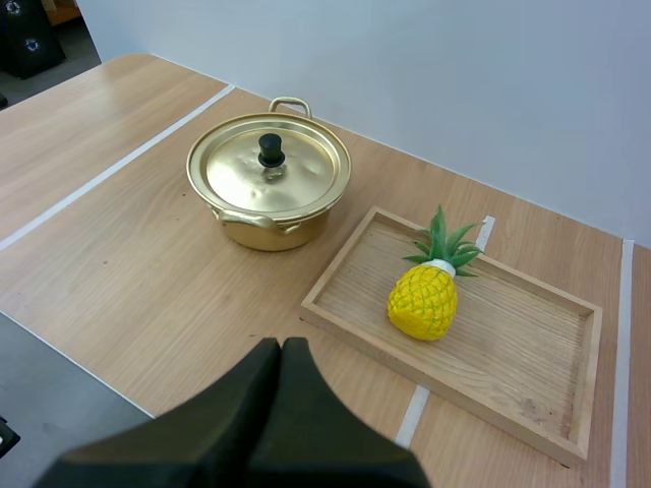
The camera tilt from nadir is 40 degrees.
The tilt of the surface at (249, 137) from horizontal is 10 degrees.
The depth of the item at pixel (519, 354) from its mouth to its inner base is 0.6 inches.
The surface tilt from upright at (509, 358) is 90 degrees.
